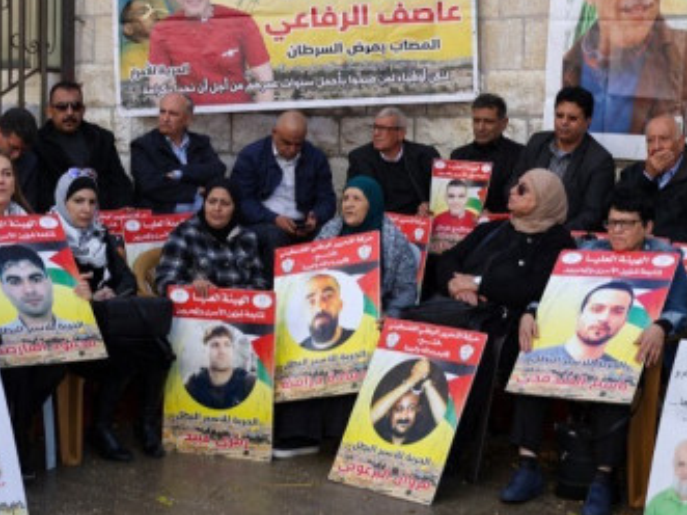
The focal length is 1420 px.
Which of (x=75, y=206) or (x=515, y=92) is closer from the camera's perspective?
(x=75, y=206)

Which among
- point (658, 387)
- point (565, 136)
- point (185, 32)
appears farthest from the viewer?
point (185, 32)

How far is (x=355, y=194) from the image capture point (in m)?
7.56

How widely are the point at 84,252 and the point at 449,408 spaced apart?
209 cm

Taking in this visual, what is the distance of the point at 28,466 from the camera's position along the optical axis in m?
6.79

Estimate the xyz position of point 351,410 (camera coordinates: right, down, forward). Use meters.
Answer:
(0.04, 0.77, 7.16)

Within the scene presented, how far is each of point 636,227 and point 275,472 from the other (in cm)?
211

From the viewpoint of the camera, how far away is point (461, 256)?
307 inches

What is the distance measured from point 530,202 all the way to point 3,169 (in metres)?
2.61

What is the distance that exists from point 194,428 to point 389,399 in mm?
1121

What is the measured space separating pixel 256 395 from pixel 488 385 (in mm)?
1194

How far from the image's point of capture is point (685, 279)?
21.6ft

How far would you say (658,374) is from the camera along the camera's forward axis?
21.0 ft

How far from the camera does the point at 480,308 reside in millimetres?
7094

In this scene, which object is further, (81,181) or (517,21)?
(517,21)

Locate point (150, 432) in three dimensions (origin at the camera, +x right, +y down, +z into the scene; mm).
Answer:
(-986, 896, 7256)

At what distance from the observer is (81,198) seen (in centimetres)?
722

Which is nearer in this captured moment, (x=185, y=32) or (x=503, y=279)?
(x=503, y=279)

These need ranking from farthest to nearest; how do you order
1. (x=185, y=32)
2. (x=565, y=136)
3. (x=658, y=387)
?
(x=185, y=32)
(x=565, y=136)
(x=658, y=387)

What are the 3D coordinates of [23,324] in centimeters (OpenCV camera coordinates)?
(-151, 32, 669)

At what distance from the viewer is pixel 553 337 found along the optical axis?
21.4 ft

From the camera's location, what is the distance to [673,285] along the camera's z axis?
6.54 meters

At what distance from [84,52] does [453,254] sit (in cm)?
442
